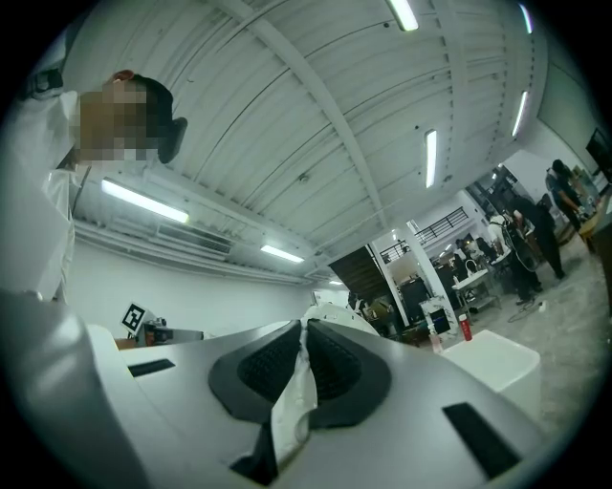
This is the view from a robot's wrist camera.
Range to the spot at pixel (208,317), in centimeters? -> About 222.1 cm from the camera.
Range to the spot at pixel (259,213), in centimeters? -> About 204.1 cm from the camera.
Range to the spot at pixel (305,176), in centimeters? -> About 160.6 cm from the camera.
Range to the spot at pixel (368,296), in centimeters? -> About 363.9 cm from the camera.
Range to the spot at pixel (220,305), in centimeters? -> About 251.0 cm from the camera.
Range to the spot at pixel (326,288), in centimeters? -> About 482.4 cm from the camera.
